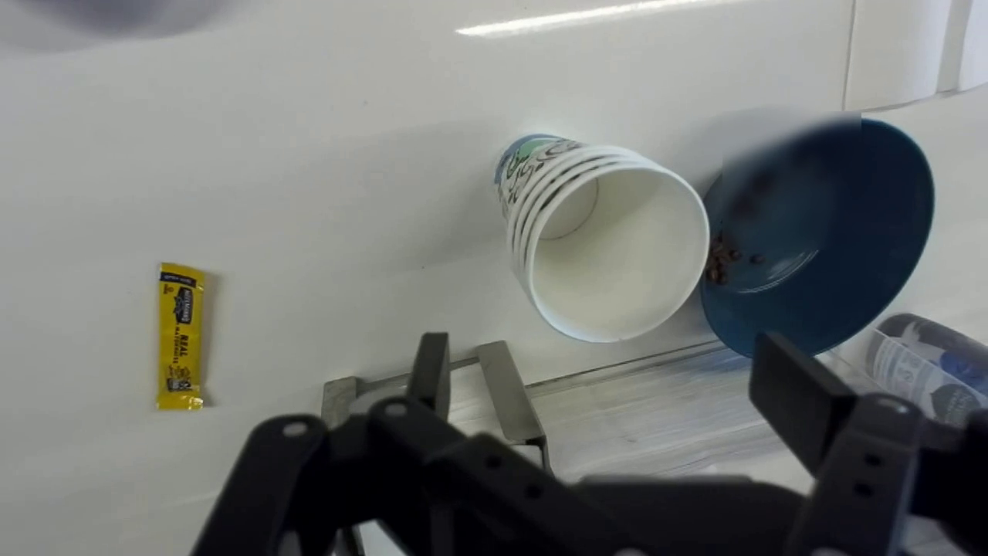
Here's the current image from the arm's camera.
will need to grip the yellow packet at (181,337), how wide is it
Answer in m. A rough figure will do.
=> 0.03
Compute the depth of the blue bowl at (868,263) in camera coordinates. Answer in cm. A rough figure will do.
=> 42
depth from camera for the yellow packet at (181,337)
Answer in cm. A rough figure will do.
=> 37
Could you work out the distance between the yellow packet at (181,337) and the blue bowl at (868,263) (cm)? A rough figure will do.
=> 49
